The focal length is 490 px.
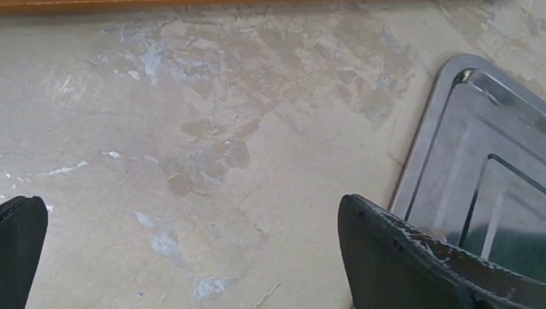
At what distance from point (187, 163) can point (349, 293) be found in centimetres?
13.3

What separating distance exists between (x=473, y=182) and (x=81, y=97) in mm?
288

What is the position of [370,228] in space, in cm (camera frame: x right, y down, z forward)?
(2.3, 1.8, 12.5)

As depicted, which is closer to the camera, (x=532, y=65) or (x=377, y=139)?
(x=377, y=139)

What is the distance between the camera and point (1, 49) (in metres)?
0.27

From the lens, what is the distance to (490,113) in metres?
0.41

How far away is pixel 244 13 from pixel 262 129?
0.09 meters

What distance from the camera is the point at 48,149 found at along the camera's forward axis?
0.886 ft

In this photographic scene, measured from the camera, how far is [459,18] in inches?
16.78

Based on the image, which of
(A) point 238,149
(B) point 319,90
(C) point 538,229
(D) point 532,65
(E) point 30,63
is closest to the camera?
(E) point 30,63

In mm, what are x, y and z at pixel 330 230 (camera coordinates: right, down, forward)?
(36, 49, 332)

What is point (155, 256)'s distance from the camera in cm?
28.3

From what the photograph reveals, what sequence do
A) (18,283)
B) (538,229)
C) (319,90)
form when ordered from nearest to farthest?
(18,283), (319,90), (538,229)

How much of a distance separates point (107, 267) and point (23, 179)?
0.223 feet

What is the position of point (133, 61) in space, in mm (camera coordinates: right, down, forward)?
(-89, -59, 302)

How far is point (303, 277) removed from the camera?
317 millimetres

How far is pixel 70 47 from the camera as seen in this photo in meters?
0.29

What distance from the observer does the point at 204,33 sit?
0.33m

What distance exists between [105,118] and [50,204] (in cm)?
5.9

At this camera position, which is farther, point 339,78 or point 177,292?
point 339,78

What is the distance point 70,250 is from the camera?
10.40 inches

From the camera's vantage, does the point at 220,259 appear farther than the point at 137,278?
Yes

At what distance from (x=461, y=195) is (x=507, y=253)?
5.4 cm
